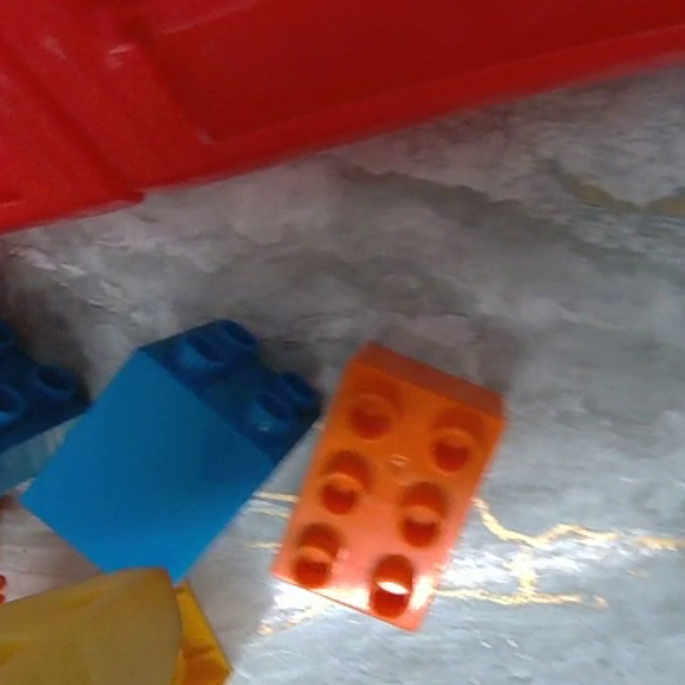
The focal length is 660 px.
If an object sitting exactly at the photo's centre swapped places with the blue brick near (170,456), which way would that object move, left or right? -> left
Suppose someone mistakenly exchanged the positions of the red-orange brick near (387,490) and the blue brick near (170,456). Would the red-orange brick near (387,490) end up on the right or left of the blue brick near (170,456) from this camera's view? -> left
